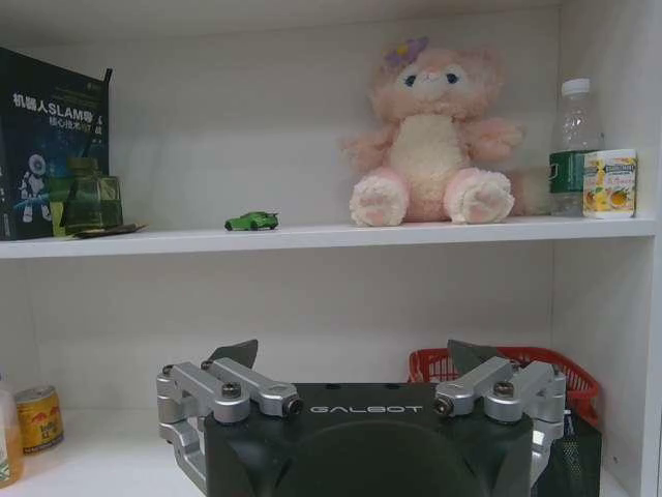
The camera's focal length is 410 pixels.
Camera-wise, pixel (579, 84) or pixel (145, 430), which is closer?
Pretty sure it's pixel (579, 84).
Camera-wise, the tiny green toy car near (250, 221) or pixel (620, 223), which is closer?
Pretty sure it's pixel (620, 223).
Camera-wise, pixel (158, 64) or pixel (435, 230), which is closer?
Pretty sure it's pixel (435, 230).
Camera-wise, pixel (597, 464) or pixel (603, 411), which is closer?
Pretty sure it's pixel (597, 464).
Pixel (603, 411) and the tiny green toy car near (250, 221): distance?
Approximately 21 in.
